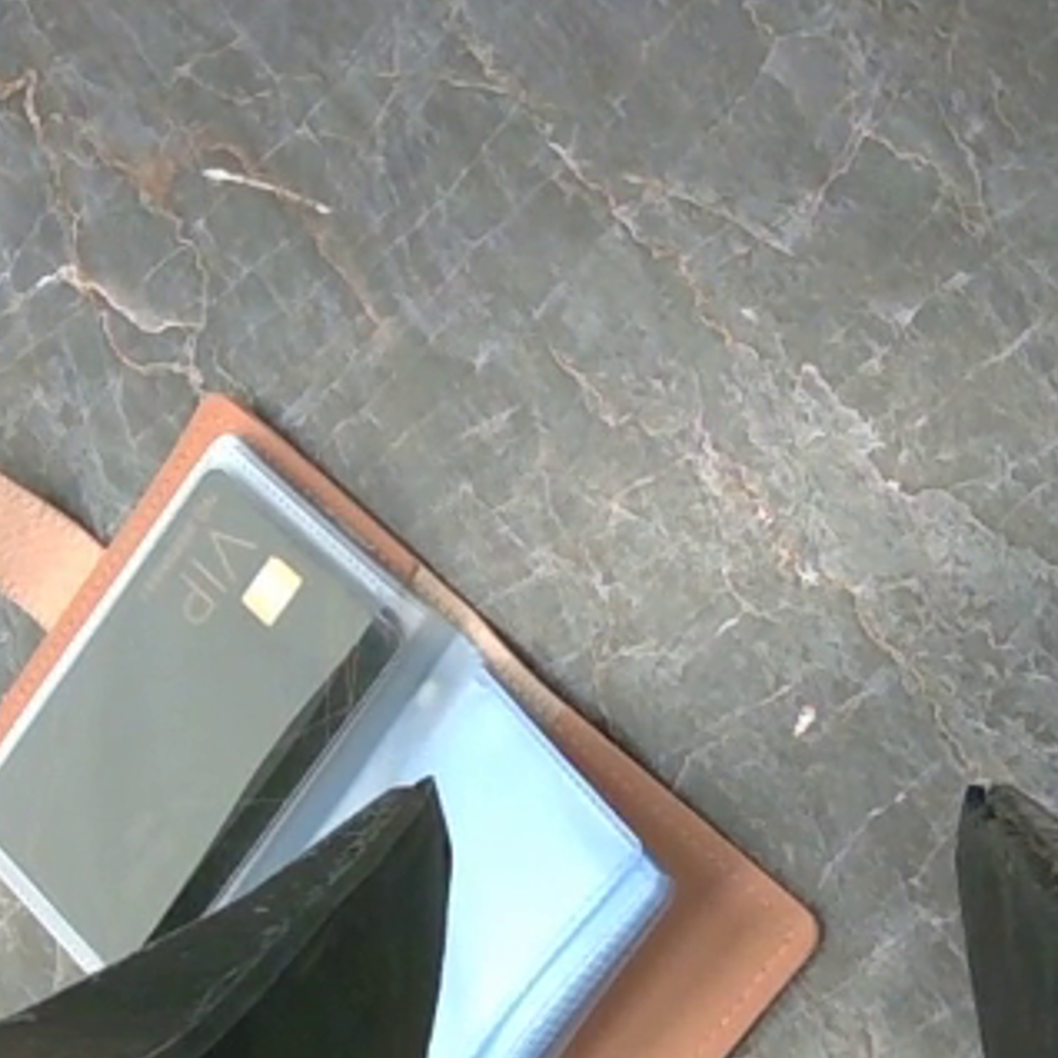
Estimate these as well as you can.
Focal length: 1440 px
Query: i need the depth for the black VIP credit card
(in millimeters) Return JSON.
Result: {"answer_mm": 264}
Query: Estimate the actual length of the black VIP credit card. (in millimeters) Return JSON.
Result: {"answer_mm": 90}
